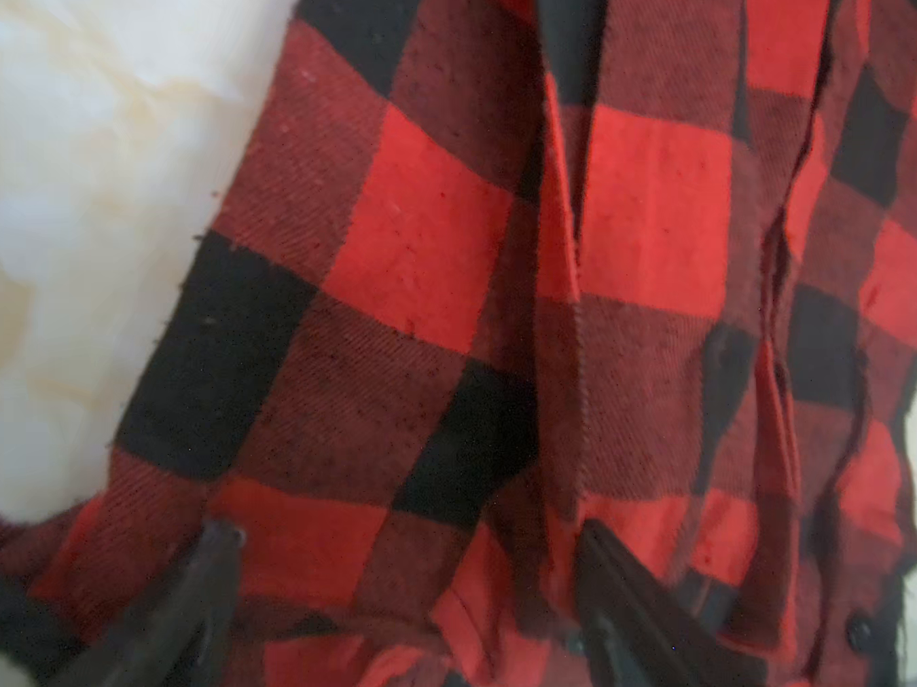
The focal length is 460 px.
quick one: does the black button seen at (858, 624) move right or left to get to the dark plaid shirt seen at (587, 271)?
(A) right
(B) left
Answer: (B) left
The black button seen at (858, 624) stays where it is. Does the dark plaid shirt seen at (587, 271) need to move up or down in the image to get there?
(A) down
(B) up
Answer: (A) down
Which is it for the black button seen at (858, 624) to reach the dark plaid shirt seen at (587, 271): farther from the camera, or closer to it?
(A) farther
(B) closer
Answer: (B) closer
